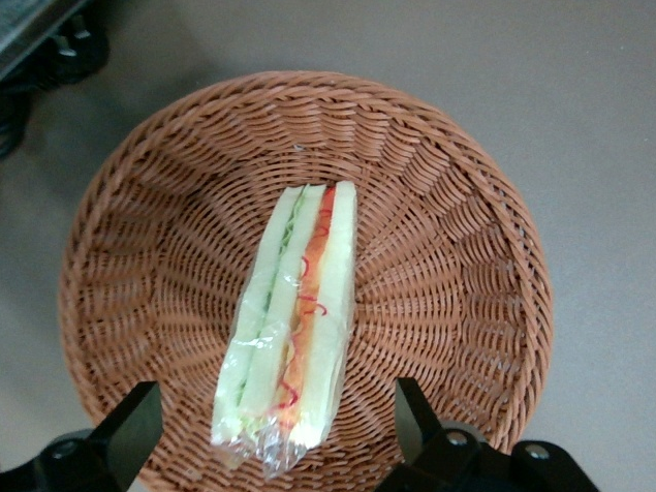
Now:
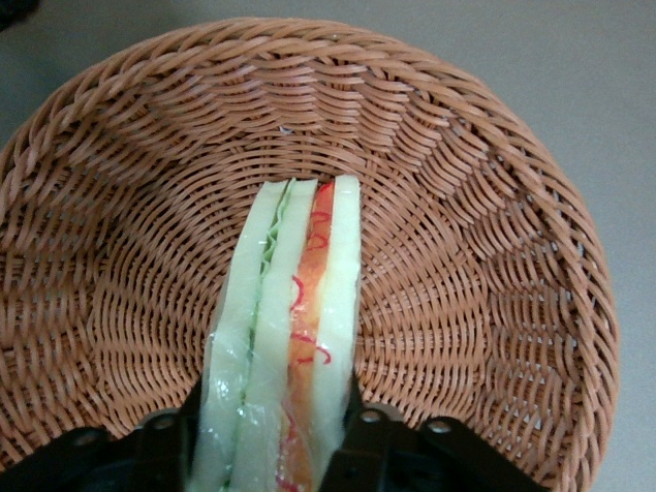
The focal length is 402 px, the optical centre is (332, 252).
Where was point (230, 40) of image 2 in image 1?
[258, 89]
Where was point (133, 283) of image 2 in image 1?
[186, 270]
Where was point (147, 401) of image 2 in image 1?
[199, 361]
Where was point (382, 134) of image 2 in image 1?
[373, 149]
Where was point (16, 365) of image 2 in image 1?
[105, 332]
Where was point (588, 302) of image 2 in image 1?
[527, 269]
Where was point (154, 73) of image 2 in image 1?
[203, 115]
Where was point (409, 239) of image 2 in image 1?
[397, 227]
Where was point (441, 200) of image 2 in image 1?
[421, 196]
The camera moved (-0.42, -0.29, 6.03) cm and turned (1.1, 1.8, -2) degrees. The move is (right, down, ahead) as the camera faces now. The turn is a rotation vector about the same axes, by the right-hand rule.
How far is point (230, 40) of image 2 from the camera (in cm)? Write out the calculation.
In image 1: (258, 89)
Lens distortion: small
Without the rotation = (258, 89) rotated by (-1.1, -1.8, 2) degrees = (251, 94)
Shift in y = 94 − 40 = 54 px
Pixels from centre = 94 − 252 = -158 px
Depth = (focal length × move down − pixels from centre × move ahead) ÷ shift = (402 × (-0.29) − (-158) × 6.03) ÷ 54 = (-116.58 − (-952.74)) ÷ 54 = 836.16 ÷ 54 = 15.5 cm
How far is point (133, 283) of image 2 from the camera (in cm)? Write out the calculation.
In image 1: (186, 270)
Lens distortion: small
Without the rotation = (186, 270) rotated by (-1.1, -1.8, 2) degrees = (171, 273)
Shift in x = 171 − 133 = 38 px
Pixels from centre = 171 − 332 = -161 px
Depth = (focal length × move right − pixels from centre × move ahead) ÷ shift = (402 × (-0.42) − (-161) × 6.03) ÷ 38 = (-168.84 − (-970.83)) ÷ 38 = 801.99 ÷ 38 = 21.1 cm
